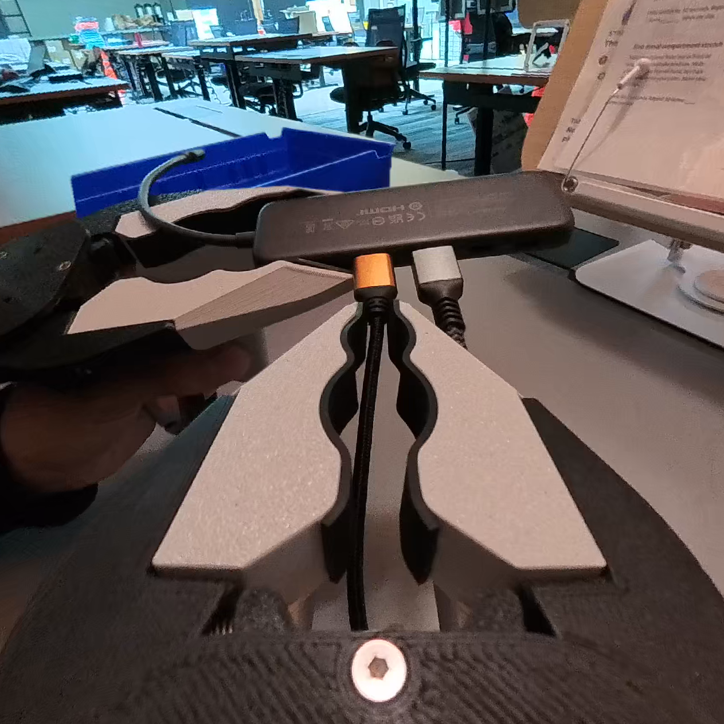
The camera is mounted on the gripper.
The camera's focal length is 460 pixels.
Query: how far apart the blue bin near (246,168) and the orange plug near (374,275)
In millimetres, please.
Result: 531 millimeters
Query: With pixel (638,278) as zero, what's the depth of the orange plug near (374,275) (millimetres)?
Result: -267 millimeters
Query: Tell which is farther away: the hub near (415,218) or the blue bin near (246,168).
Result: the blue bin
